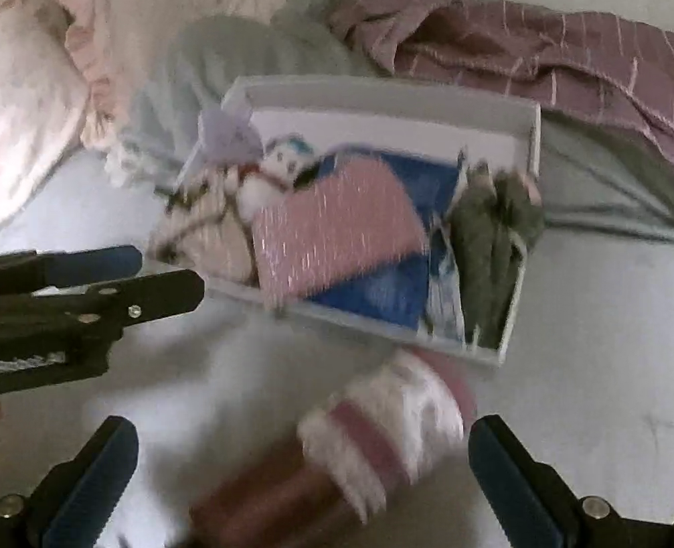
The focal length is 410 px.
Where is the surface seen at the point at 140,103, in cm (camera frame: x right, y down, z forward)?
(-22.3, -20.4, 41.2)

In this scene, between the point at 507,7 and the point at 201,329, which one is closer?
the point at 201,329

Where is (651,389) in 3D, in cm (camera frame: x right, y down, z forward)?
(19.0, 6.3, 18.5)

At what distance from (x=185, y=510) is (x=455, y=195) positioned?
0.24 metres

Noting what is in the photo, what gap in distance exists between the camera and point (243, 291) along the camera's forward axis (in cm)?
24.6

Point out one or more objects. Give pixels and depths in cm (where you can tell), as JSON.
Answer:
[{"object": "white box", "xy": [524, 132], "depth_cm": 28.1}, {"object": "blue pack", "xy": [373, 293], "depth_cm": 23.3}, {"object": "green checked cloth", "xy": [494, 239], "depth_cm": 18.6}, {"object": "white plush toy", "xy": [276, 175], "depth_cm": 27.9}, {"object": "purple striped cloth", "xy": [641, 85]}, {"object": "pink glittery pouch", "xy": [333, 226], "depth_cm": 24.0}]

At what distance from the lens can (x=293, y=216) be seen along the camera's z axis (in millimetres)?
260

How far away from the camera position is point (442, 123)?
0.30 meters

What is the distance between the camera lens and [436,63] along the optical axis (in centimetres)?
29.6

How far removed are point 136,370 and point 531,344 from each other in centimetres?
24.9

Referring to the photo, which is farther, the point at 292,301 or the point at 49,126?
the point at 49,126

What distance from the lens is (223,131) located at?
1.007 feet

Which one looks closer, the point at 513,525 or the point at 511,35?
the point at 513,525

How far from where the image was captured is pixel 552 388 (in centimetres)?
20.0

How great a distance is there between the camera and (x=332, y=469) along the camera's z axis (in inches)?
5.44

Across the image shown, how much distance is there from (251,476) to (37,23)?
85.2 cm

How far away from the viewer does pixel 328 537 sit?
0.413ft

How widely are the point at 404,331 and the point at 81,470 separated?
16.9cm
